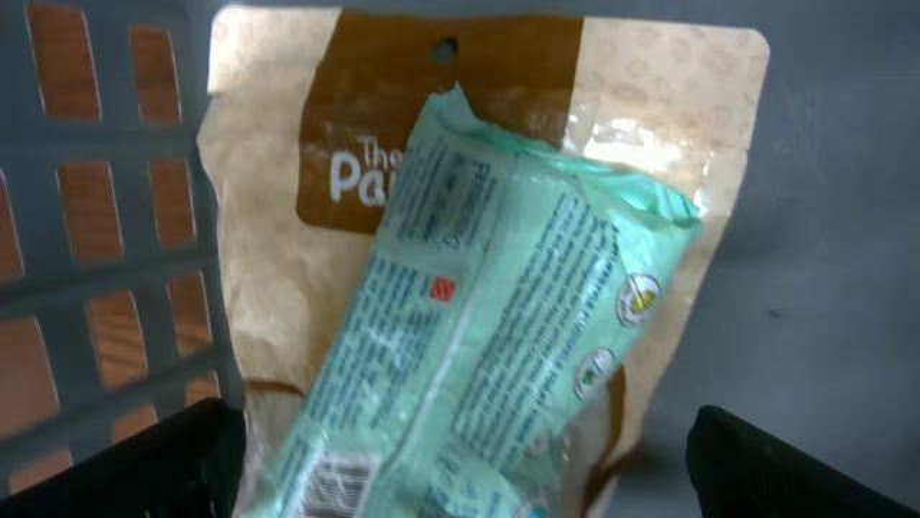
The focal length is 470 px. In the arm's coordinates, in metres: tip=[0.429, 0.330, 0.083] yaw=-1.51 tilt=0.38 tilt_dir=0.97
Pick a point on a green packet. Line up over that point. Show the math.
Green packet: at (532, 243)
Going straight down, the gripper lands at: (473, 395)
Gap right in the picture ≈ 0.011 m
Gap up in the picture ≈ 0.035 m
Picture right, in the arm's axes = (cos(yaw), sin(yaw)) = (cos(-1.51), sin(-1.51)) = (0.061, -0.998)
Picture up, in the arm's axes = (-sin(yaw), cos(yaw)) = (0.998, 0.061)
Move = gap right × picture right + gap up × picture up = 0.011 × (0.061, -0.998) + 0.035 × (0.998, 0.061) = (0.036, -0.009) m
Goal = tip + move = (0.429, 0.330) + (0.036, -0.009) = (0.465, 0.321) m
Length of the move = √(0.036² + (-0.009)²) = 0.037 m
Lined up before the move (within 0.02 m)? 0.037 ≥ 0.02, so no
